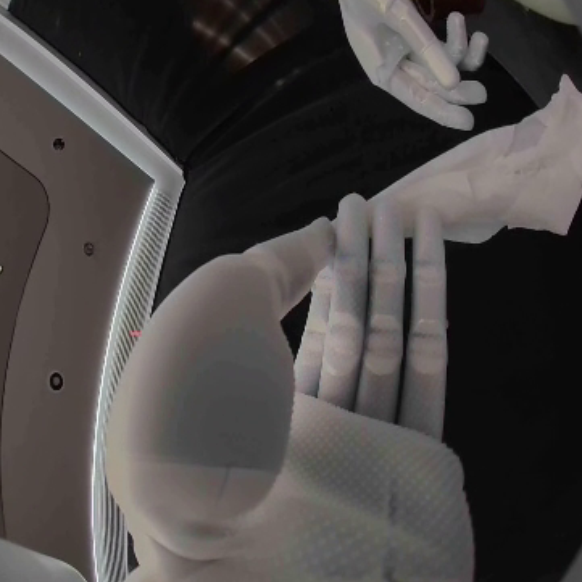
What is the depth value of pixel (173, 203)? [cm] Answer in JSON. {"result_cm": 134.1}
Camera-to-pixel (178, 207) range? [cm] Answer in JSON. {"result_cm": 135.7}
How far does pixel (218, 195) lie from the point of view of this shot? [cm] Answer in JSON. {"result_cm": 109.1}
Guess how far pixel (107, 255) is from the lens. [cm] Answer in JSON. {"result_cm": 93.6}
